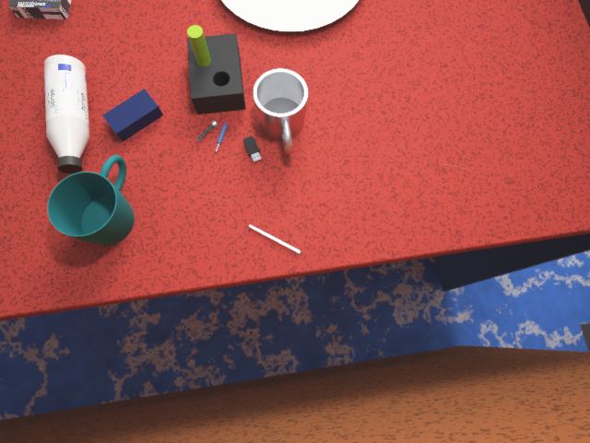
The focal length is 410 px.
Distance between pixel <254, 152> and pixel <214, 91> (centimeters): 10.3 centimeters
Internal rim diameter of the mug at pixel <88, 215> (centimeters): 8.1 centimeters
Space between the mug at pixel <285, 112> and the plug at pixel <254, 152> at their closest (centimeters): 1.8 centimeters
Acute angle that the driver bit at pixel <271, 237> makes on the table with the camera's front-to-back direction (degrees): 65 degrees
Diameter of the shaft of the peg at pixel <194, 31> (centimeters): 2.0 centimeters
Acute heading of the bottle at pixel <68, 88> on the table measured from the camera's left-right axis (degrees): 79 degrees
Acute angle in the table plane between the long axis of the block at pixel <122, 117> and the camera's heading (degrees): 48 degrees
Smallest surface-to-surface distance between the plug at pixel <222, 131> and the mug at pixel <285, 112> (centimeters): 4.5 centimeters
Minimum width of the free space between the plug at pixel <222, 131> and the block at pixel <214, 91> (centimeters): 2.1 centimeters
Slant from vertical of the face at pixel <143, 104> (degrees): 90 degrees
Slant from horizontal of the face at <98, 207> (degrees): 0 degrees
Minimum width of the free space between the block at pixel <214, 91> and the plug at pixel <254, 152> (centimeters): 5.0 centimeters
